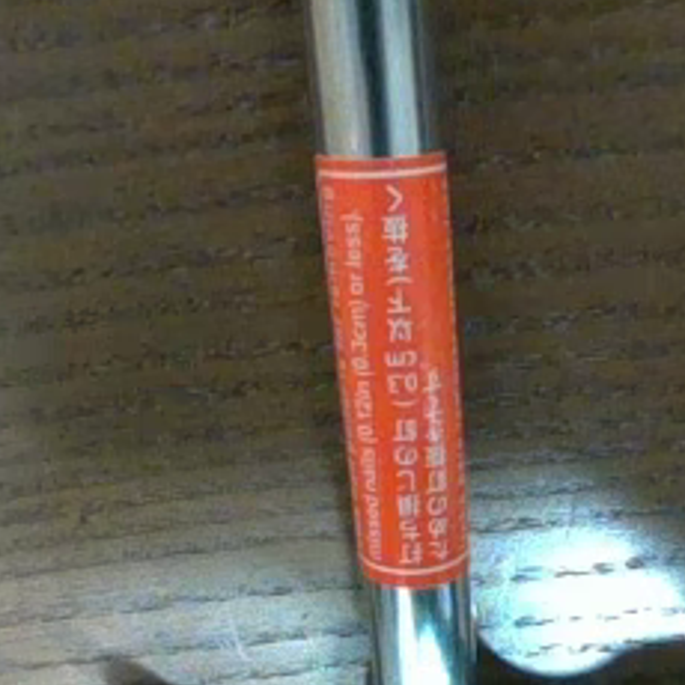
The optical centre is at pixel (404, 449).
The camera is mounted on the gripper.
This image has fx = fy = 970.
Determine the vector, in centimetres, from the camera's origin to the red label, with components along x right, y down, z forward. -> (-0.2, -1.9, 7.1)
